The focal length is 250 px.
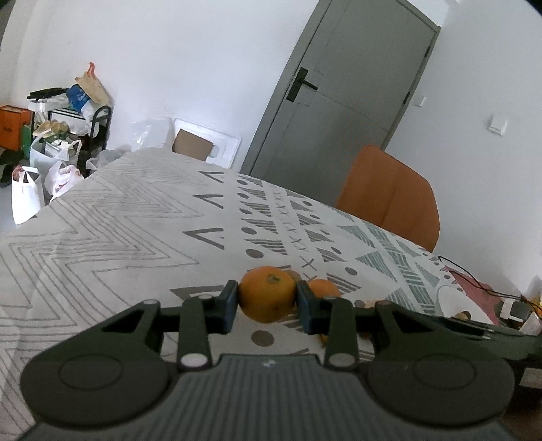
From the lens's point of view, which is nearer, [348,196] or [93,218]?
[93,218]

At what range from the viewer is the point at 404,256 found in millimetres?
433

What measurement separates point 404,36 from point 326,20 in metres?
0.595

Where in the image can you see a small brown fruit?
(293, 275)

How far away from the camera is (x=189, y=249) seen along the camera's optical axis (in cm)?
22.6

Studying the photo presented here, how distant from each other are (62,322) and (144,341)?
10.7 cm

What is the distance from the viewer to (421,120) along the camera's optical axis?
130.7 centimetres

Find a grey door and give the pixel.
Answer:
[339, 102]

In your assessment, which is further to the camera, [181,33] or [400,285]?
[181,33]

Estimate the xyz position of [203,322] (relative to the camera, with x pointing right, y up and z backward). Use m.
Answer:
(-0.023, -0.033, -0.081)

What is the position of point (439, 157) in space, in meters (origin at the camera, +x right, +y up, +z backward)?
(0.945, 0.385, -1.124)

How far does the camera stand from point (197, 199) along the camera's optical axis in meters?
0.310

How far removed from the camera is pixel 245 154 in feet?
5.253

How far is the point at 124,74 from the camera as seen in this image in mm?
1220

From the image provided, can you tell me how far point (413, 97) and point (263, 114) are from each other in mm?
1081

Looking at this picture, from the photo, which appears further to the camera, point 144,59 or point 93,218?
point 144,59

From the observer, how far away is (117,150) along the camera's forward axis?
1435 millimetres

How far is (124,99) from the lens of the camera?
4.297 ft

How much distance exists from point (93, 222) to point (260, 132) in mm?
1468
